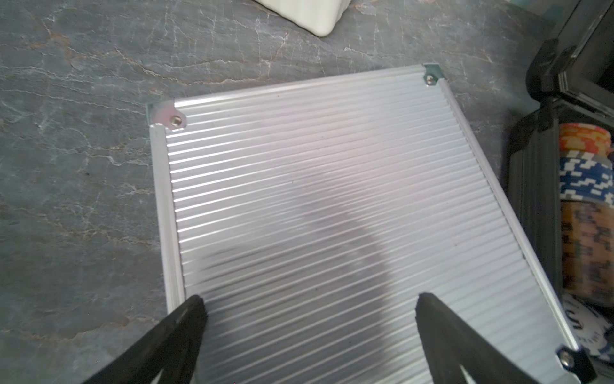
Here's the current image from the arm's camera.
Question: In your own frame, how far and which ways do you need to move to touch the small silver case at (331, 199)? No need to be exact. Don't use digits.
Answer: right: one inch, then up: one inch, then forward: two inches

